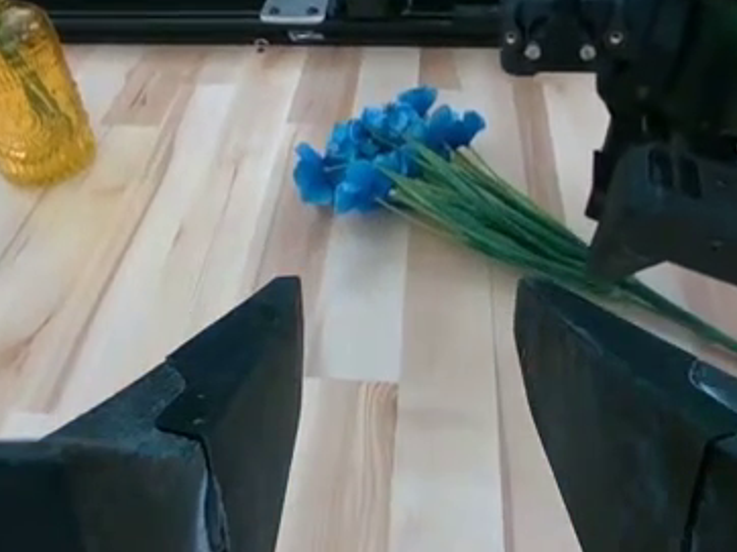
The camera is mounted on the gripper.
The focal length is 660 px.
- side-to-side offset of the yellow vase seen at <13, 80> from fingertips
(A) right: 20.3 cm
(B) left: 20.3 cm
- (B) left: 20.3 cm
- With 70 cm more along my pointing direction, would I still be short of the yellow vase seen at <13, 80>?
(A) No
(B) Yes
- (A) No
